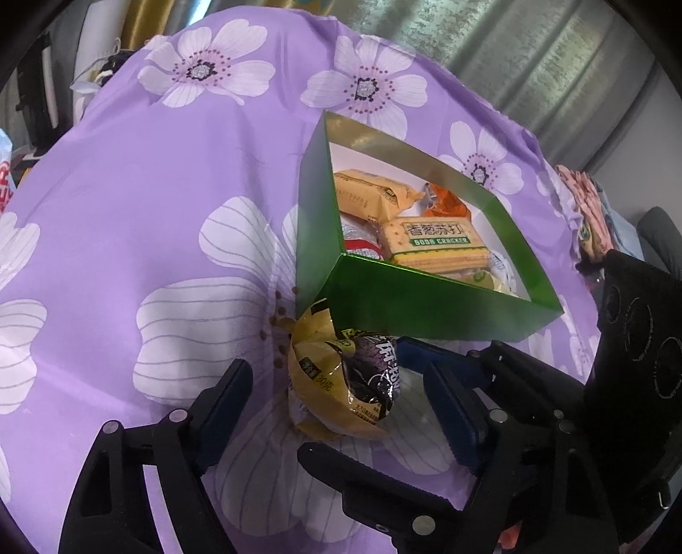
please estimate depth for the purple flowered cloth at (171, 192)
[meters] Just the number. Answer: 0.163
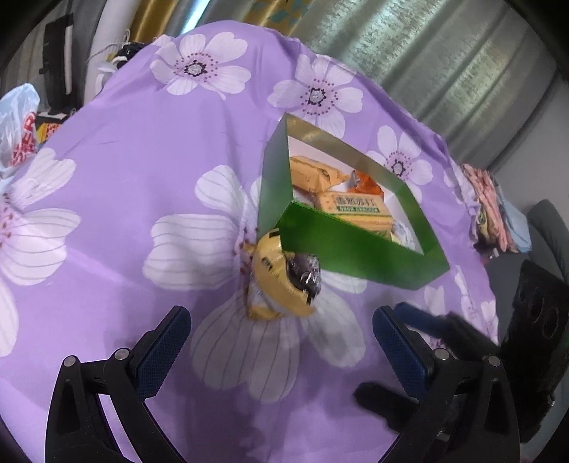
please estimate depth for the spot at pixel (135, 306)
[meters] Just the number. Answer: 0.119
